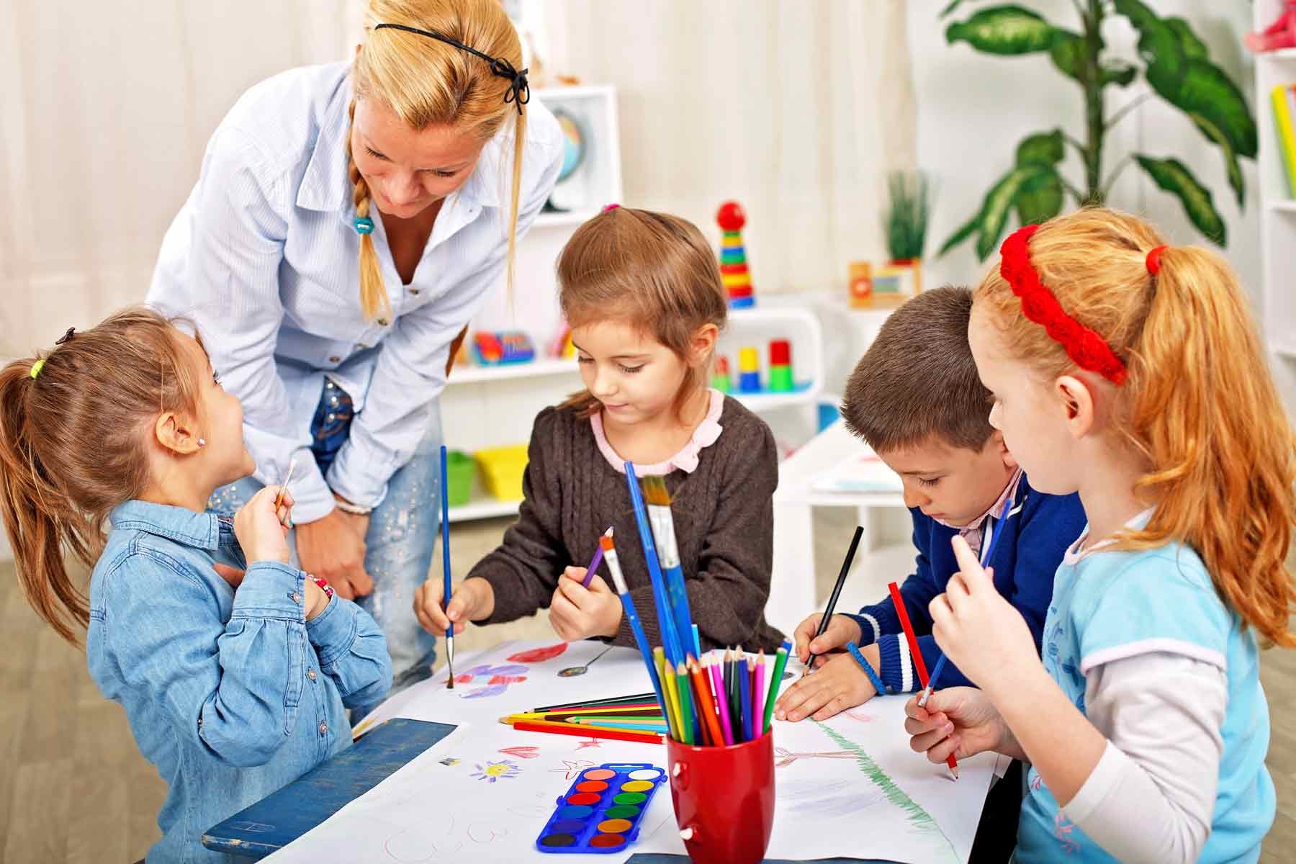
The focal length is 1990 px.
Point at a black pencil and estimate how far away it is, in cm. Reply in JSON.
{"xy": [836, 591], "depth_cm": 182.5}
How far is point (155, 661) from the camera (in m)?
1.724
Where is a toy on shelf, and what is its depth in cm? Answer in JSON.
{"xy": [734, 255], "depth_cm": 440.3}
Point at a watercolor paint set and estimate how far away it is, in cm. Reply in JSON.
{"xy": [602, 810], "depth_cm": 159.0}
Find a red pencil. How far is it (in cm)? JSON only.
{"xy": [918, 657], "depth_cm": 167.9}
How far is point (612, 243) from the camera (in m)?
2.115
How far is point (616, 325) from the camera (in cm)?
208.3
